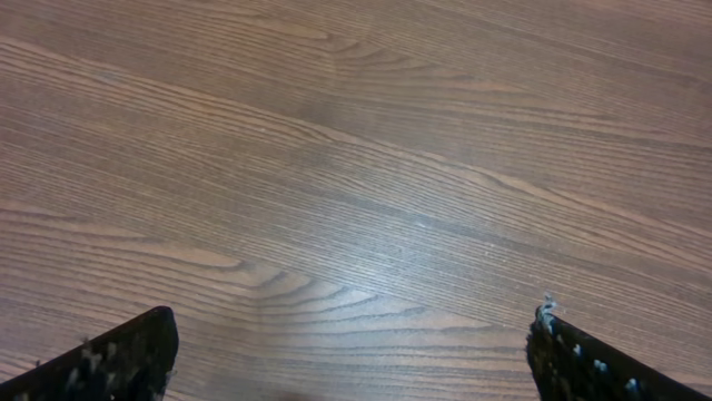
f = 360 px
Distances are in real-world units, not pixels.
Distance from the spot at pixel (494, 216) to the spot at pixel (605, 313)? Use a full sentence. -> The spot at pixel (605, 313) and the spot at pixel (494, 216) are 0.152 meters apart.
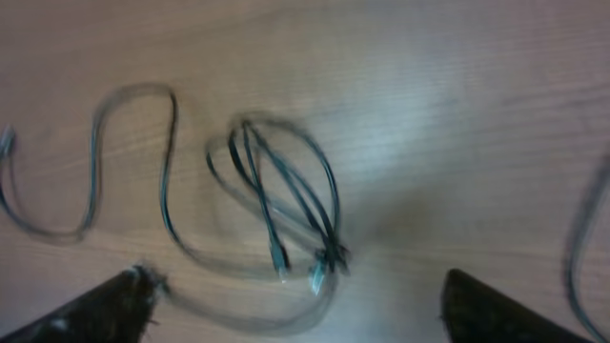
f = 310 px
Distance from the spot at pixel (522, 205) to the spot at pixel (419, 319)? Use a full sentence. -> The spot at pixel (419, 319) and the spot at pixel (522, 205) are 0.123 meters apart.
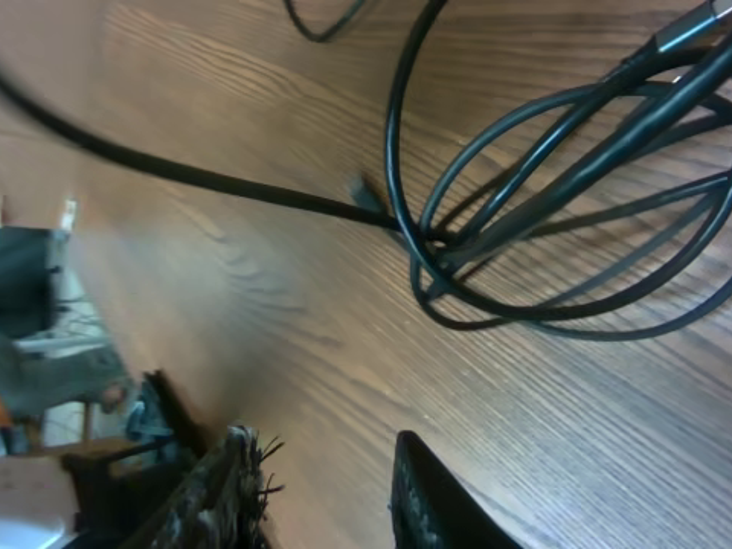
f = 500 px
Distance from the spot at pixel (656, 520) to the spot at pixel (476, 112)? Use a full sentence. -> The spot at pixel (476, 112) and the spot at pixel (656, 520) are 0.222 meters apart.
